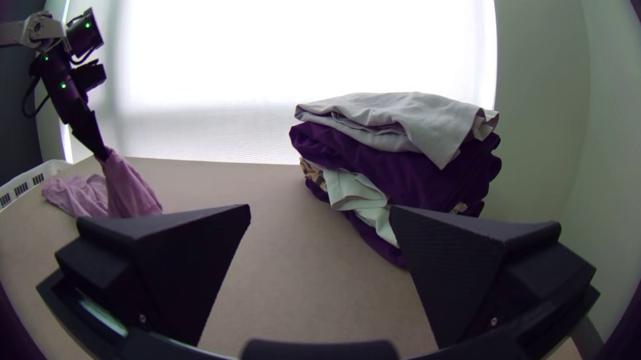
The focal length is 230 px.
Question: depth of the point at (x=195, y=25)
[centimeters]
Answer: about 53.7 cm

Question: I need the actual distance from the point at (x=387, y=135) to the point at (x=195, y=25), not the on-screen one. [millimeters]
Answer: about 641 mm

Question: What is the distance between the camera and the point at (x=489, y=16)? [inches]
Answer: about 20.4 in

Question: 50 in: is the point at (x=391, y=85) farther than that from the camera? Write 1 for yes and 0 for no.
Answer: 0

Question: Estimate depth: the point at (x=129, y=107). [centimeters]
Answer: about 60.0 cm

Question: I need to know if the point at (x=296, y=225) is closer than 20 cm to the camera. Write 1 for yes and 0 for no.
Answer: 0

